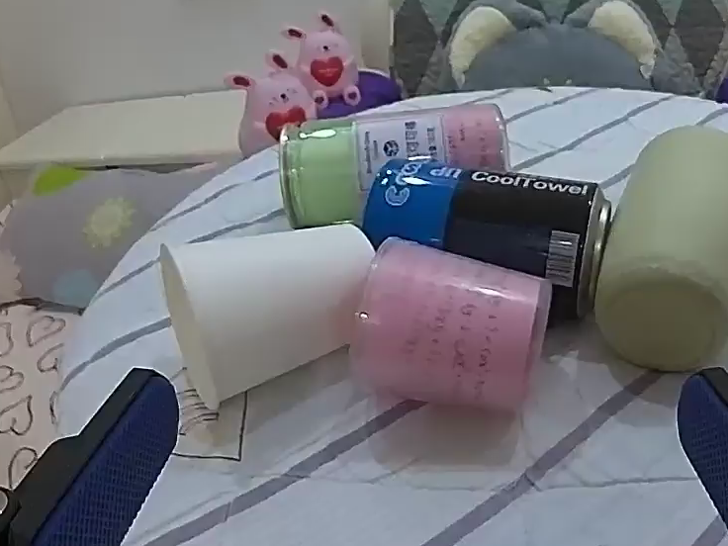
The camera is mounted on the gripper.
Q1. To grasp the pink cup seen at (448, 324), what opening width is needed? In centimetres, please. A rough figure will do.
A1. 7

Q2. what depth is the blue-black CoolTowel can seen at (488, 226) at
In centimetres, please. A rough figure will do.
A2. 27

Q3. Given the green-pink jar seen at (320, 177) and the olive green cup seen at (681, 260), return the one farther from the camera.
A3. green-pink jar

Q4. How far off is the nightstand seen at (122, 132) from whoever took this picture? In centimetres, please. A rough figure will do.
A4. 135

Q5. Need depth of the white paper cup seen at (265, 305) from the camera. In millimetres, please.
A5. 228

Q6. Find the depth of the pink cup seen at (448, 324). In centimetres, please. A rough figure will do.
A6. 22

